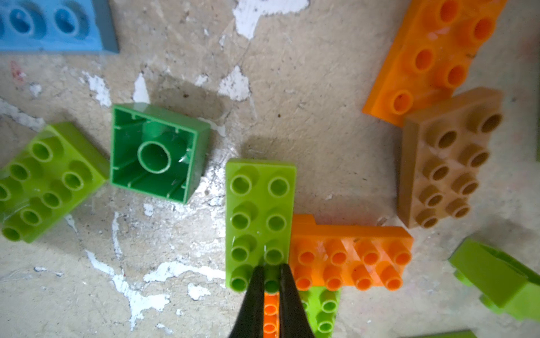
Once the picture is given a quarter turn to the right, is the lime green brick at (261, 182) positioned higher or lower than the blue brick at (70, 26)? Return JSON.
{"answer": "lower"}
Starting at the lime green brick at (261, 182) in the picture, which direction, right or left, leads horizontally to the blue brick at (70, 26)? Return JSON.
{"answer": "left"}
If paint floods the photo upward from the bottom, does the blue brick at (70, 26) stay clear of it longer than the lime green brick at (261, 182)? Return JSON.
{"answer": "yes"}
